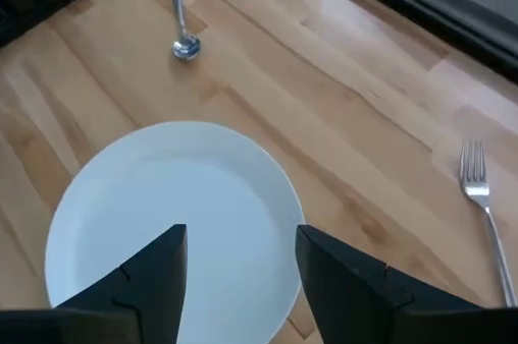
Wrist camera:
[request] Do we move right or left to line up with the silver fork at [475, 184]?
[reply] Right.
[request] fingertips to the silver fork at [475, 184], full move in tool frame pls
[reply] Right 24.9 cm / down 6.3 cm / forward 21.7 cm.
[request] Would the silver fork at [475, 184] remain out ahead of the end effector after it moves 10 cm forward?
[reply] Yes.
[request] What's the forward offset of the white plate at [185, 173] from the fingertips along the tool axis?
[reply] 26.6 cm.
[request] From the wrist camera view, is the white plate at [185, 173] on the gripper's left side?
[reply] Yes.
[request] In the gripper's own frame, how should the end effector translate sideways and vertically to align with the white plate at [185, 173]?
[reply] Left 4.9 cm / down 6.9 cm.
